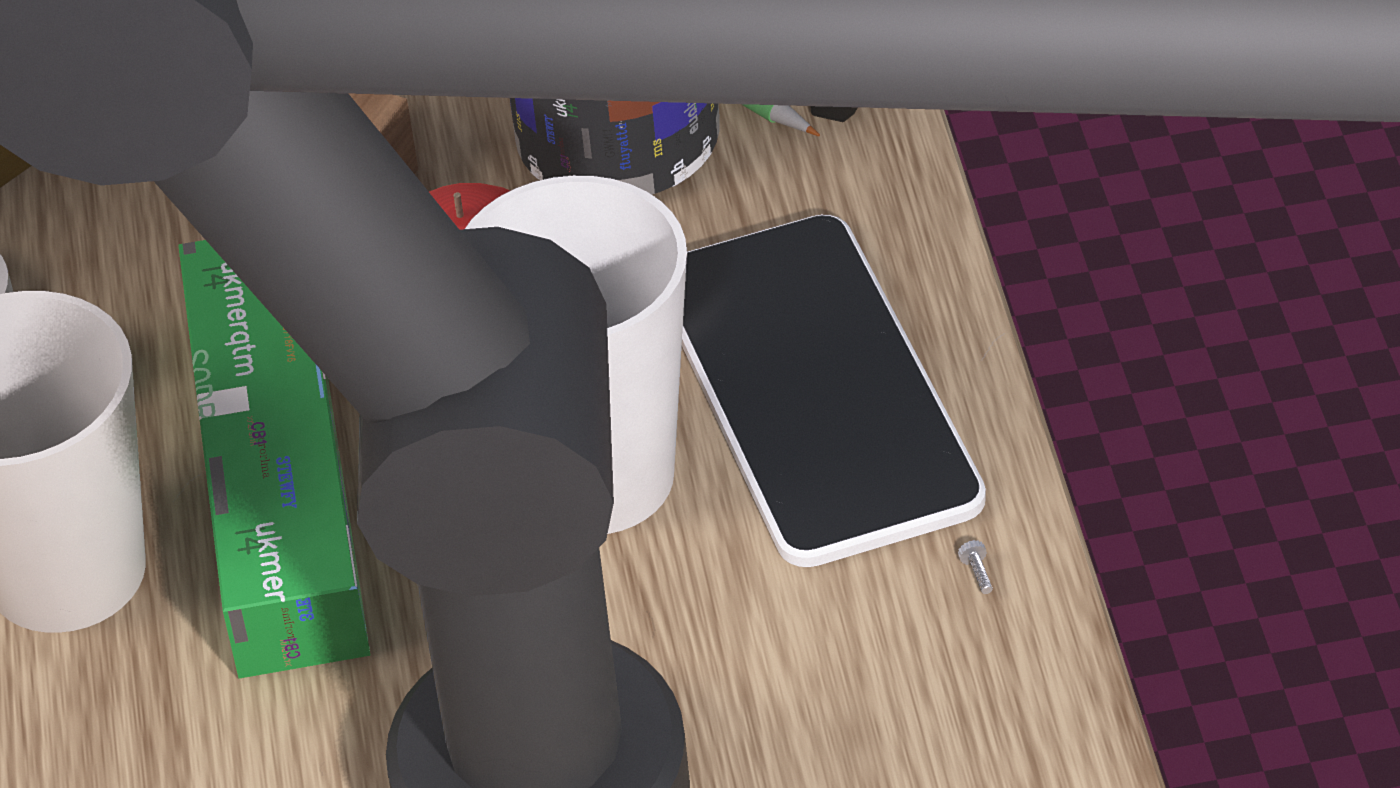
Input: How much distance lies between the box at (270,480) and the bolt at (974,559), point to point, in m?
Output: They're about 0.24 m apart.
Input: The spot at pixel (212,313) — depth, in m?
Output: 1.42 m, roughly.
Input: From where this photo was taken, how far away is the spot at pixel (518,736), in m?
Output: 1.24 m, roughly.
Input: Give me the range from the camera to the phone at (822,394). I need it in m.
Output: I'd estimate 1.42 m.
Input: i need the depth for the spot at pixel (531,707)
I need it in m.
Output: I'd estimate 1.23 m.
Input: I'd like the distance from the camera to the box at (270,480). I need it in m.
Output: That's 1.37 m.
